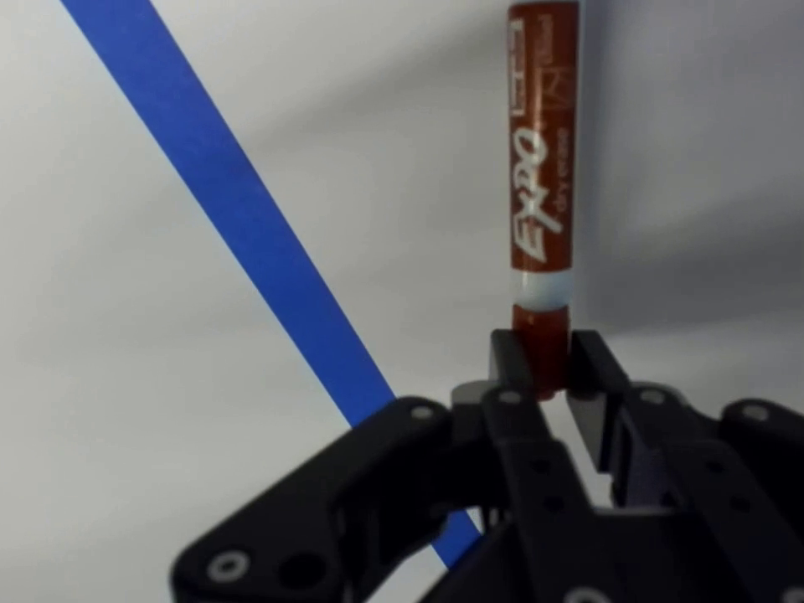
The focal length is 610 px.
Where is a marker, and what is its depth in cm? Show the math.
Position in the image: (543, 212)
Opposite edges: (510, 200), (573, 200)
Span in pixels = 573 - 510 = 63 px
Physical span: about 1.6 cm
Distance from the camera = focal length * physical span / span in pixels = 610 * 1.6 / 63 = 15.5 cm
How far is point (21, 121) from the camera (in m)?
0.186
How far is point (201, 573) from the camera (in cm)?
8.1
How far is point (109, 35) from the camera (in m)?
0.170
